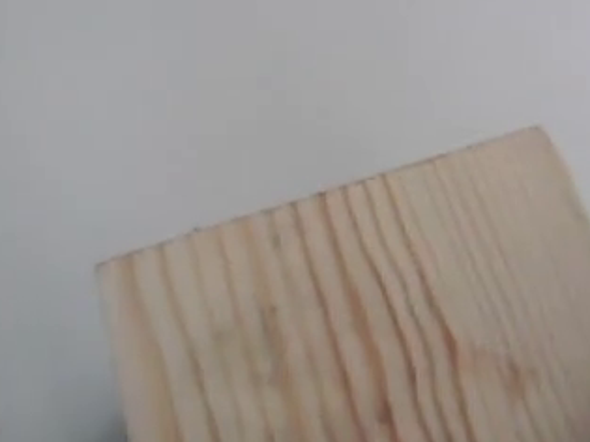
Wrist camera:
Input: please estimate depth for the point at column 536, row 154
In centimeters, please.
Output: 14.5cm.
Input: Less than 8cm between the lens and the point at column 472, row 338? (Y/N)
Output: N.
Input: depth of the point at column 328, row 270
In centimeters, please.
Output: 14.1cm.
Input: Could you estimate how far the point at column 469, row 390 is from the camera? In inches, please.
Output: 5.3in.
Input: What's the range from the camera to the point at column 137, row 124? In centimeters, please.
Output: 24.7cm.
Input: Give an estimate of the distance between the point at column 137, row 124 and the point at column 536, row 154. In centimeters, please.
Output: 13.1cm.
